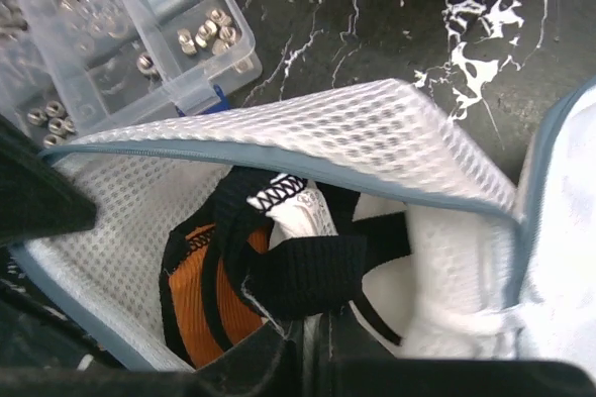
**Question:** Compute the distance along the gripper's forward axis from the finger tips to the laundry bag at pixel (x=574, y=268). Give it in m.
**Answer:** 0.021 metres.

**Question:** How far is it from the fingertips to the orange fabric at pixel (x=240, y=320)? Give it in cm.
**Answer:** 2.8 centimetres.

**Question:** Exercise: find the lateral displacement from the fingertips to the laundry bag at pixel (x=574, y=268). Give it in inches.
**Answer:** Right 4.0 inches.

